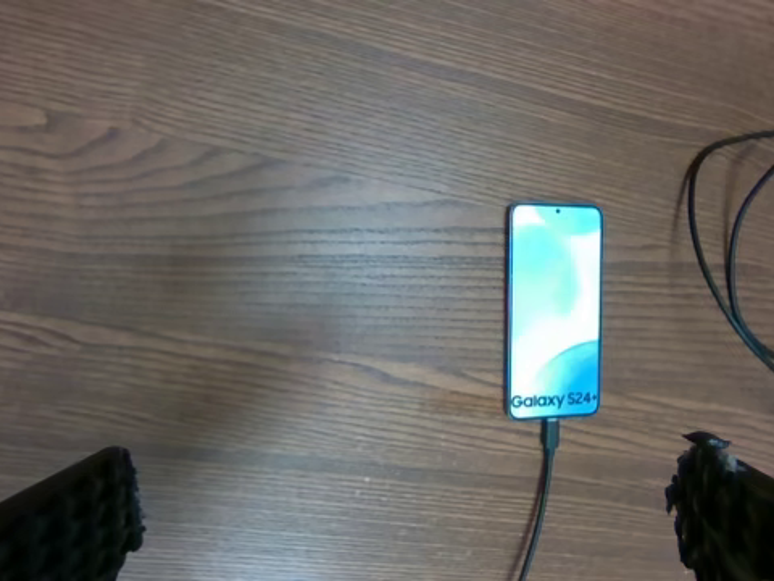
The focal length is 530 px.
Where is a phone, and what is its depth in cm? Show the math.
Pixel: (553, 310)
Edges: (552, 417), (555, 206)
Span in the image = sqrt((555 - 552)^2 + (417 - 206)^2) = 211 px
Real span ≈ 15.6 cm
Depth = focal length * real span / span in the image = 530 * 15.6 / 211 = 39.2 cm
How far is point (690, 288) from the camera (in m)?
0.42
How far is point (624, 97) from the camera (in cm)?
40.5
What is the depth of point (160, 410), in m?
0.33
